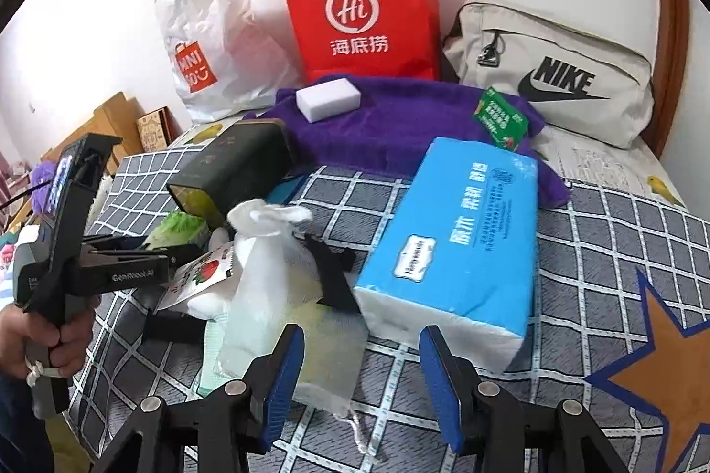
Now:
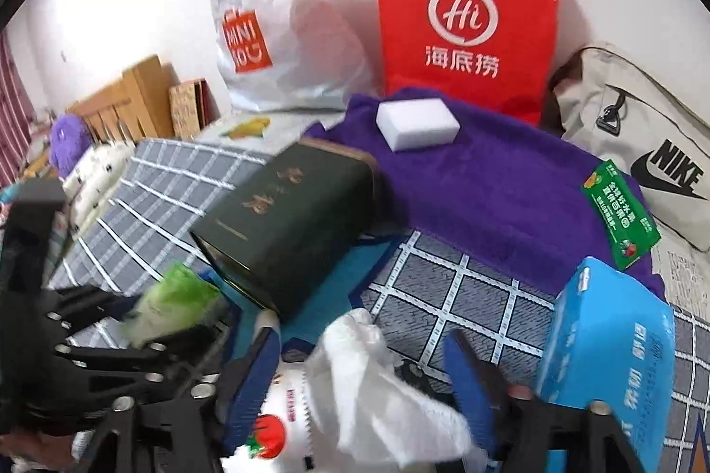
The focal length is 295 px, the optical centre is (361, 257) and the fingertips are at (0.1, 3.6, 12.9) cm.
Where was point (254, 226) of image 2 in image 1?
[204, 170]
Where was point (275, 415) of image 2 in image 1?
[214, 260]
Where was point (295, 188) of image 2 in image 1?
[230, 147]
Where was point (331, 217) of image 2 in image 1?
[254, 160]
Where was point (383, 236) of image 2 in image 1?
[299, 173]
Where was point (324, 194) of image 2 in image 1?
[247, 146]
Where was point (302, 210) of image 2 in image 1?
[233, 156]
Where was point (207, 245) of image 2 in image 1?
[175, 190]
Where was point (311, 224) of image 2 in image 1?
[239, 164]
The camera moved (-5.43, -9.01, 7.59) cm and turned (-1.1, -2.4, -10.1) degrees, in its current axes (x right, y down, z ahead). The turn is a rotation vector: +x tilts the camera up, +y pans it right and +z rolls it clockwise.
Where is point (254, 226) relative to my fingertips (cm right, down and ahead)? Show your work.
Same point in image 1: (204, 170)
Lens distortion: too large to triangulate
Depth ≈ 16.4 cm
Right of the camera ≈ -6.3 cm
Down from the camera ≈ -1.8 cm
Offset = (right, down, depth) − fingertips = (-6.3, -1.8, 16.4) − (0.1, 3.6, 12.9) = (-6.4, -5.4, 3.5) cm
Would the fingertips close on that exact spot? no
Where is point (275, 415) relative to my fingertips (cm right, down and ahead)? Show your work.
Same point in image 1: (214, 260)
Lens distortion: too large to triangulate
Depth ≈ 11.5 cm
Right of the camera ≈ -3.9 cm
Down from the camera ≈ 7.1 cm
Offset = (right, down, depth) − fingertips = (-3.9, 7.1, 11.5) − (0.1, 3.6, 12.9) = (-4.0, 3.5, -1.4) cm
Would the fingertips close on that exact spot? no
